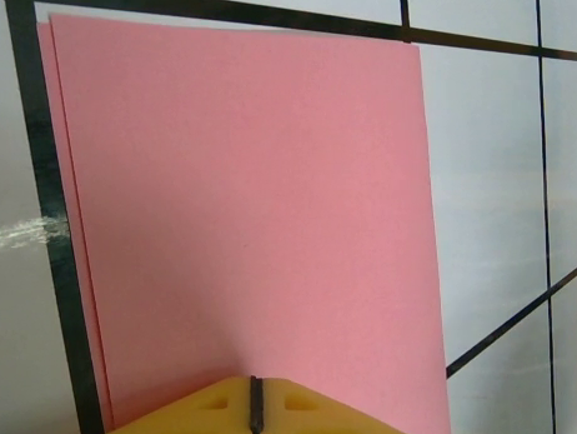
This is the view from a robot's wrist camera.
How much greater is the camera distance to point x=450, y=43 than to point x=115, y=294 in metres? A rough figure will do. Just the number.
0.08
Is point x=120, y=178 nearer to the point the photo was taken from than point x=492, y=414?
yes
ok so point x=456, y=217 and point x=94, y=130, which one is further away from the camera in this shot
point x=456, y=217
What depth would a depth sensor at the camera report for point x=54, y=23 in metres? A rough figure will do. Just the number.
0.07
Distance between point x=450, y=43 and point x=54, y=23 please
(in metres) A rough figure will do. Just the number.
0.12
